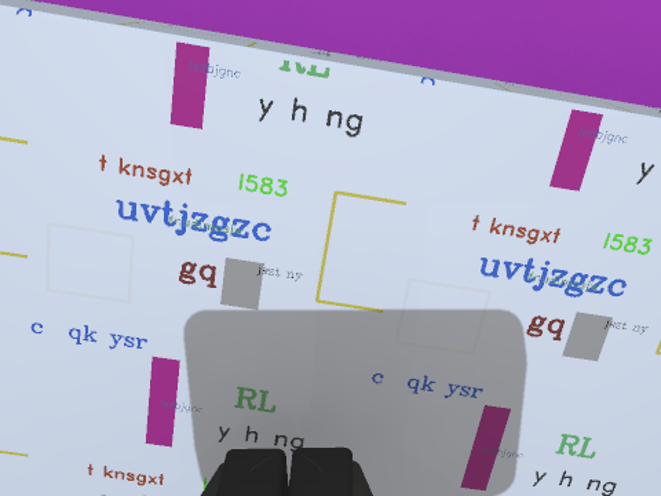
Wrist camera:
[request] What's the depth of the box at <305, 269> in this frame? [metres]
[reply] Around 0.098 meters
[request] What's the depth of pixel <424, 331> in this frame? [metres]
[reply] Around 0.102 meters
[request] Pixel <398, 157> — depth? [metres]
[reply] Around 0.092 meters
[request] How far is the box at <305, 269> to pixel <398, 157>? [metres]
[reply] Around 0.022 meters
[request] Guess how far pixel <569, 244> is from the lens. [metres]
[reply] Around 0.097 meters
[request] In this picture, how far from the camera is pixel <368, 397>? [metres]
[reply] Around 0.106 meters
